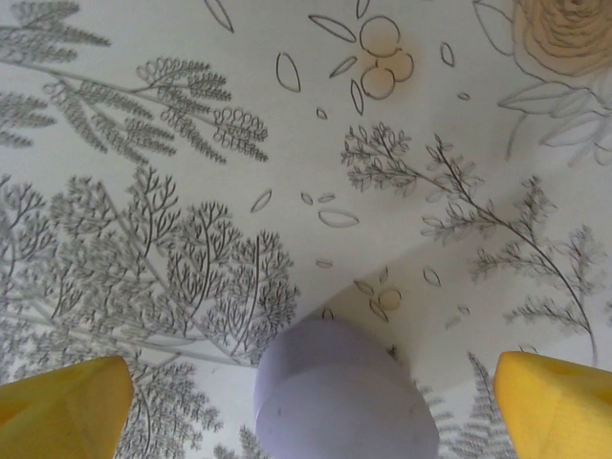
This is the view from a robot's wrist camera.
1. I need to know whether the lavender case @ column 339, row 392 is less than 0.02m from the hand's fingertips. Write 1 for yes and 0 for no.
1
